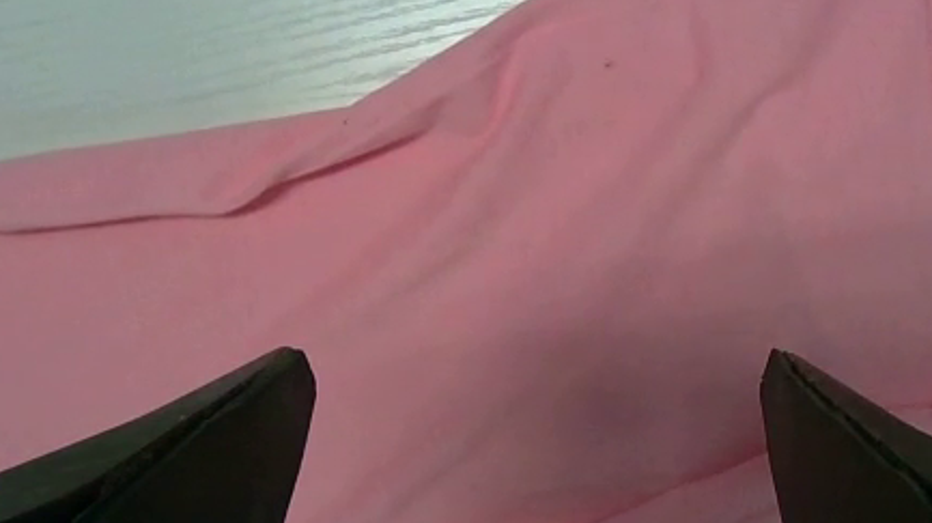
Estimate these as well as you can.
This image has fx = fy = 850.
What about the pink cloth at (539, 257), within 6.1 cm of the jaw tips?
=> no
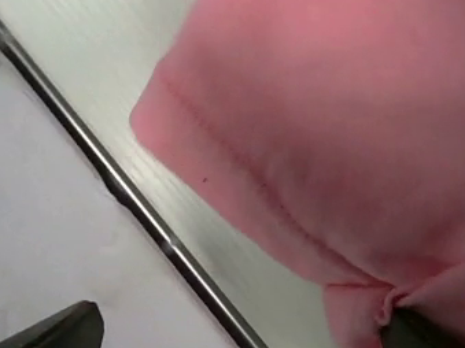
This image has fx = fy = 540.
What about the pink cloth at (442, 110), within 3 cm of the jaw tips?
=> no
